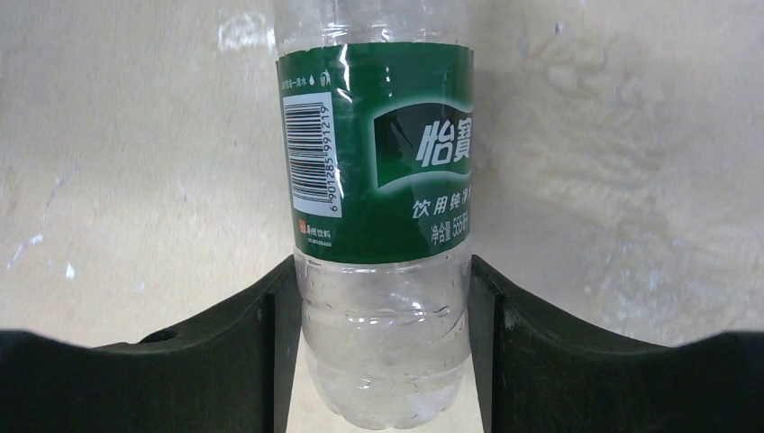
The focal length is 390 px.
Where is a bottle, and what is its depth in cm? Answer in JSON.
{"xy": [375, 62], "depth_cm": 9.6}
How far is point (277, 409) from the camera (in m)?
0.11
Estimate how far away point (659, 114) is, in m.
0.15
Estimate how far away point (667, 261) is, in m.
0.17
